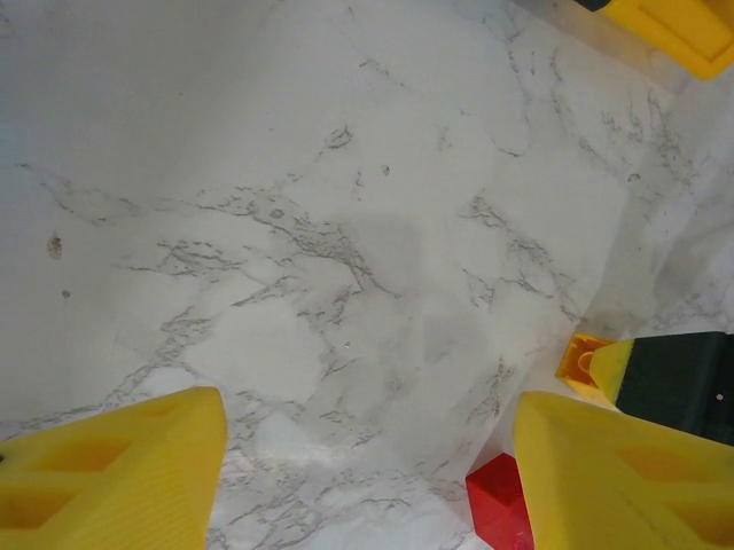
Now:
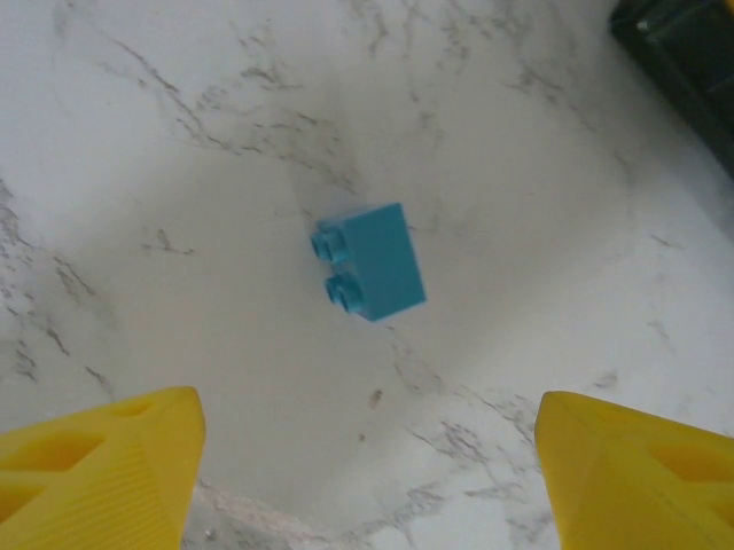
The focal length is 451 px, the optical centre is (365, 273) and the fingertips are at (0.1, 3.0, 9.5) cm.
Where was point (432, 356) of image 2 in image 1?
[103, 179]
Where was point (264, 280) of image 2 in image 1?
out of view
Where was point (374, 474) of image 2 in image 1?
[107, 325]
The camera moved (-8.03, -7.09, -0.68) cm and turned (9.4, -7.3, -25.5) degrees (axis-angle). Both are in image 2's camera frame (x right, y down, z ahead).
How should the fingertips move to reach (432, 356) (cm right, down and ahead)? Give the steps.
Same point in image 1: (103, 179)
Lens distortion: small
Without the rotation = (103, 179) rotated by (-9.4, 7.3, 25.5) degrees = (224, 173)
Shift in x = 224 - 432 = -208 px
Pixels from centre = 224 - 365 = -141 px
Depth = (focal length × move right - pixels from centre × move ahead) / shift = (451 × (-8.03) - (-141) × (-0.68)) / (-208) = (-3621.53 - 95.88) / (-208) = -3717.41 / (-208) = 17.9 cm
Right of the camera = (x - centre x) × depth / focal length = (432 - 365) × 17.9 / 451 = 2.7 cm
Down from the camera = (y - centre y) × depth / focal length = (356 - 273) × 17.9 / 451 = 3.3 cm
Offset = (right, down, depth) - fingertips = (2.7, 3.3, 17.9) - (0.1, 3.0, 9.5) = (2.6, 0.3, 8.4) cm
Is that point where the fingertips would close? no
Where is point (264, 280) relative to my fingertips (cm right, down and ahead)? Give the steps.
Same point in image 1: out of view, so can't triangulate
Estimated depth ≈ 15.2 cm
Right of the camera = (x - centre x) × depth / focal length = (264 - 365) × 15.2 / 451 = -3.4 cm
Down from the camera = (y - centre y) × depth / focal length = (280 - 273) × 15.2 / 451 = 0.2 cm
Offset = (right, down, depth) - fingertips = (-3.4, 0.2, 15.2) - (0.1, 3.0, 9.5) = (-3.5, -2.8, 5.7) cm
Is that point where the fingertips would close? no
